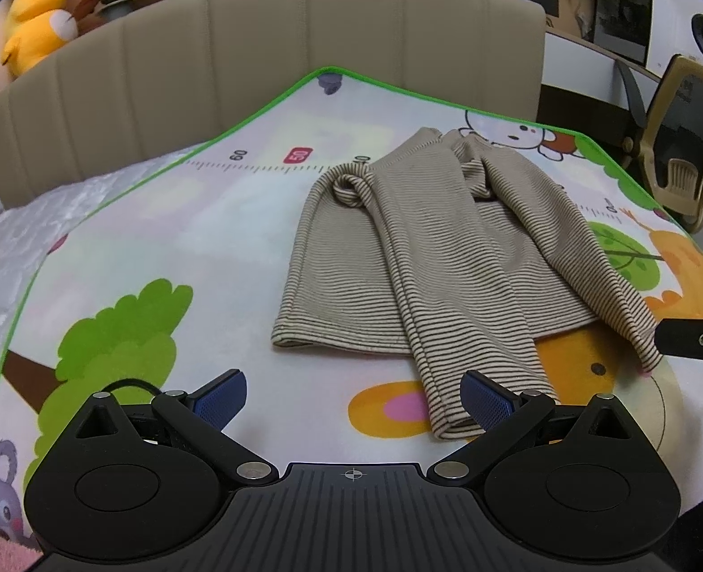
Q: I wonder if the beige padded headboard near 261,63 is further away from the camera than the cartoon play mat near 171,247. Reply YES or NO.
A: YES
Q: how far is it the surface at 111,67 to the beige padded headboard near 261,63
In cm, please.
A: About 31.5 cm, straight-line.
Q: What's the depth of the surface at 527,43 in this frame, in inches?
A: That's 19.7 in.
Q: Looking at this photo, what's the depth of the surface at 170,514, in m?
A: It's about 0.042 m away.
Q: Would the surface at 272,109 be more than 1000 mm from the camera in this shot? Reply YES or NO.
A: NO
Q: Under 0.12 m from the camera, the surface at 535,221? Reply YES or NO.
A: NO
